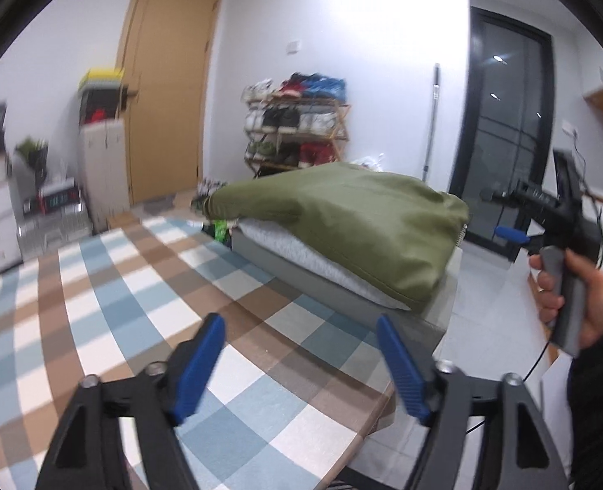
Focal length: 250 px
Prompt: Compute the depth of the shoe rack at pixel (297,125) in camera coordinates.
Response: 1.261 m.

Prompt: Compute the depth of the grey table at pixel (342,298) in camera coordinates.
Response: 0.336 m.

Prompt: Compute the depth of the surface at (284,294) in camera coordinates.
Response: 0.373 m.

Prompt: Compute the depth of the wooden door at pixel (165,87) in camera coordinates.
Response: 1.538 m.

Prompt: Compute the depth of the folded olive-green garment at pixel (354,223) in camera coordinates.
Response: 0.233 m.

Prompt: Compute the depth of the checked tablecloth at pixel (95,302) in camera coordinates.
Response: 0.285 m.

